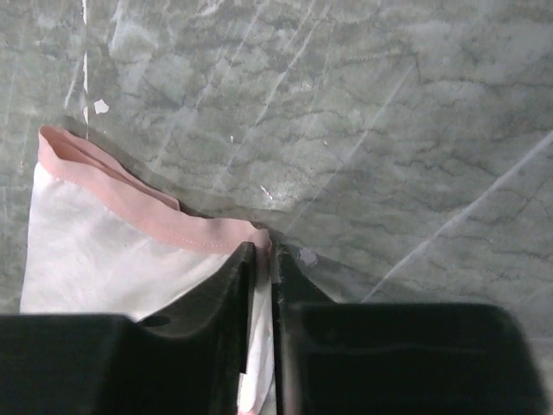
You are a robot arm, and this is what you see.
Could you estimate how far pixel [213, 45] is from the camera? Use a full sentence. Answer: Relative to the camera, pixel [213, 45] sits at a depth of 0.13 m.
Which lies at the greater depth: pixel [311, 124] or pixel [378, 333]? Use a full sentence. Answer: Ranking pixel [311, 124] and pixel [378, 333] by depth, the farther comes out as pixel [311, 124].
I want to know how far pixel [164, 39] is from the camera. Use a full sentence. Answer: From the look of it, pixel [164, 39] is 0.14 m from the camera.
